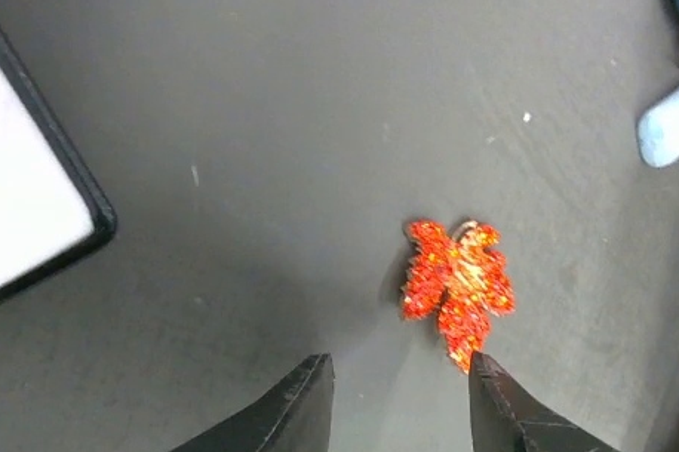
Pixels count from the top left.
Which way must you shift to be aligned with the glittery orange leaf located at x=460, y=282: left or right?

Right

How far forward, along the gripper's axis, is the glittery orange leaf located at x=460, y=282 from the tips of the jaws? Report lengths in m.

0.034m

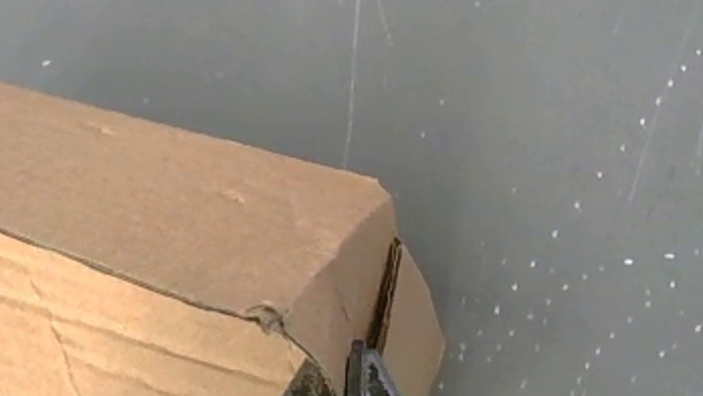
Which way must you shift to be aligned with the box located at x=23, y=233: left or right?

Left

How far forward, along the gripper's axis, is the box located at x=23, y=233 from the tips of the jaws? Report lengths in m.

0.024m

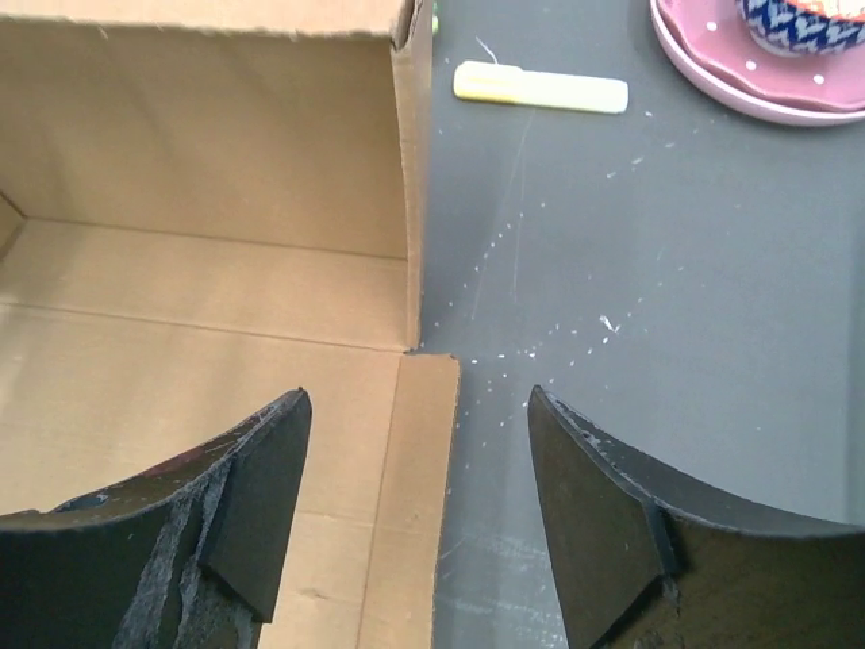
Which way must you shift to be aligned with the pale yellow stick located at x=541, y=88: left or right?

Right

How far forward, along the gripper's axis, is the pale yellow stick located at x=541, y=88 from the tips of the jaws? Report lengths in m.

0.273m

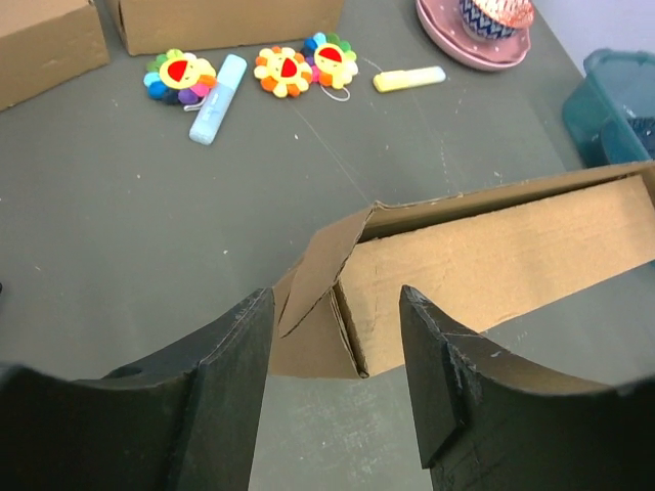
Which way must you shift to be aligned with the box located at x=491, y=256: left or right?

Right

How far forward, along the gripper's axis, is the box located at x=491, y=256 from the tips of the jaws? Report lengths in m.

0.056m

